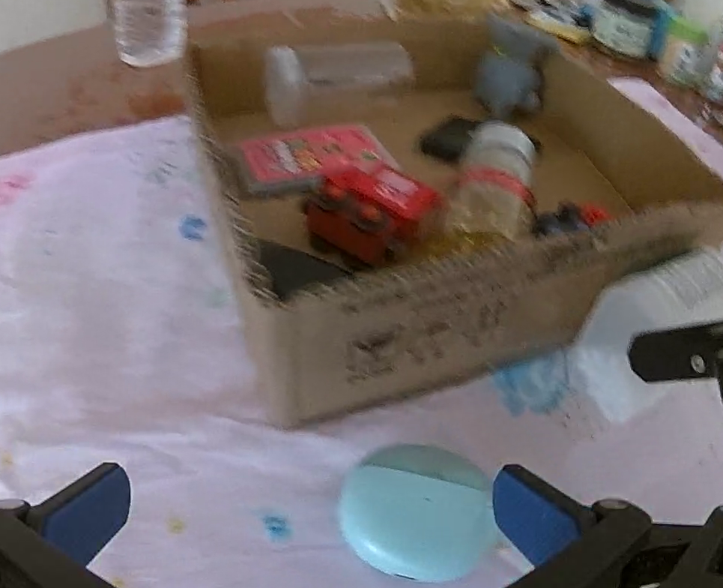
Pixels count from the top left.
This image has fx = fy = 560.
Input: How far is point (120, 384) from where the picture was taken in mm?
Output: roughly 226 mm
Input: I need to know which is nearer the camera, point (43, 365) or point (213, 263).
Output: point (43, 365)
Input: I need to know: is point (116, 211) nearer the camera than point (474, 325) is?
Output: no
